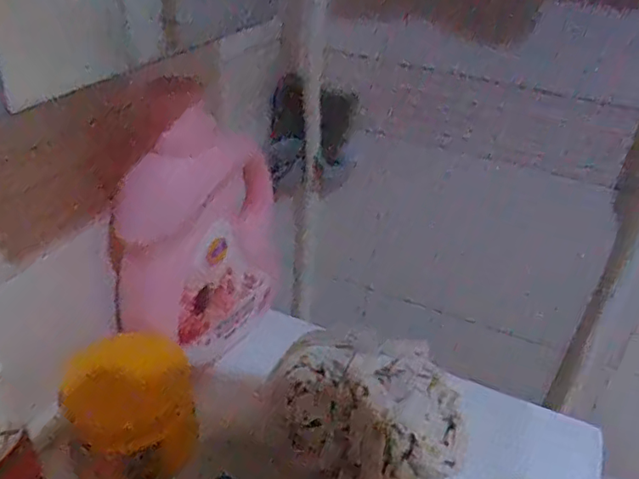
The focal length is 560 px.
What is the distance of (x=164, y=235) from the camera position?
18.71 inches

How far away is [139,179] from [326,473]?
0.29m

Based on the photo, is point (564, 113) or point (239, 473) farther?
point (239, 473)

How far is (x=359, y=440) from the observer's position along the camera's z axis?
1.537ft

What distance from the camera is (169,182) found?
46.4 cm

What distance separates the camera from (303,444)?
48.2cm

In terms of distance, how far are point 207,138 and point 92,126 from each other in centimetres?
9.1

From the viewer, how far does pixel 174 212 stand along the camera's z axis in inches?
18.44

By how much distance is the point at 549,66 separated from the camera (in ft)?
0.88

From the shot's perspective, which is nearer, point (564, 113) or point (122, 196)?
point (564, 113)

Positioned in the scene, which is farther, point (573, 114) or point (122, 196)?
point (122, 196)

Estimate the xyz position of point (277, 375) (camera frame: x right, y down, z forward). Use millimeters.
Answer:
(-40, 130, 534)

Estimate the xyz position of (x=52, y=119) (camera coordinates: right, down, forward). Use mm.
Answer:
(-213, -96, 446)

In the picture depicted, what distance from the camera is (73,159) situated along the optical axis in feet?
1.49

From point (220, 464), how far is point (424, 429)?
7.08 inches

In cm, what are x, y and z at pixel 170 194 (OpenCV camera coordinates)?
(-12.5, -3.8, 46.7)

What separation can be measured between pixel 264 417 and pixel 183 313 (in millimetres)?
119

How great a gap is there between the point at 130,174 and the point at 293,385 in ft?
0.77

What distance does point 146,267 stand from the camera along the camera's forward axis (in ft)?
1.61

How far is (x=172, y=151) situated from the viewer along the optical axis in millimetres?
452

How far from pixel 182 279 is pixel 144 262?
0.04 metres
